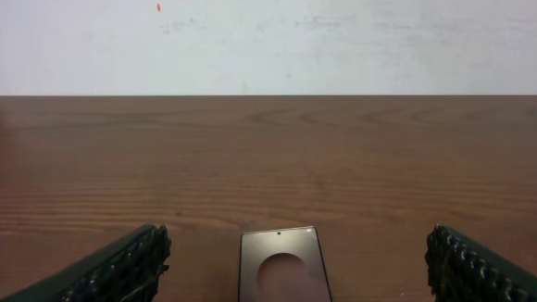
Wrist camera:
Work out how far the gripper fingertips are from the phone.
about 19.1 cm
